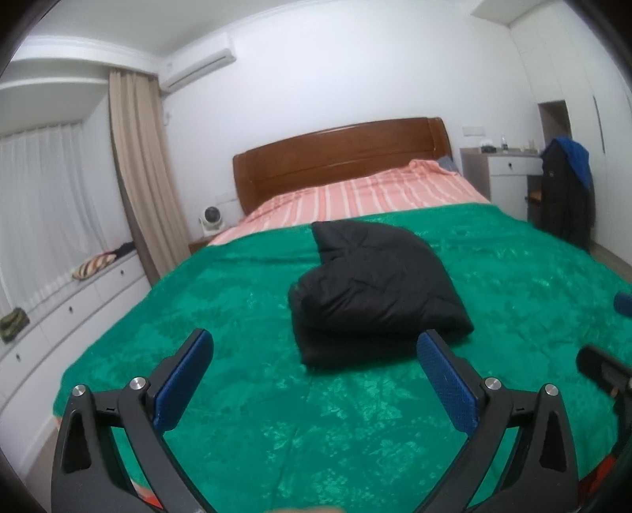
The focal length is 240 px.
Operator: Checking: how far is the jacket at (375, 288) from the headboard at (340, 158)? Measure in inches. No need to be exact.
Robot: 64
Operator: Where along the depth axis is the green blanket at (245, 308), counting from the camera? Measure in inches. No need to be exact.
Robot: 22
Operator: What is the true 3D distance from the spot at (211, 238) to the green blanket at (245, 308)? Measure in inches. No need to be exact.
Robot: 62
Operator: What's the 3D distance the spot at (140, 126) to the spot at (130, 236)? Measure in inches. No need to be exact.
Robot: 39
Operator: At what distance from the camera does the spot at (371, 400) appear? Measure in inches. No need to be exact.
Robot: 11
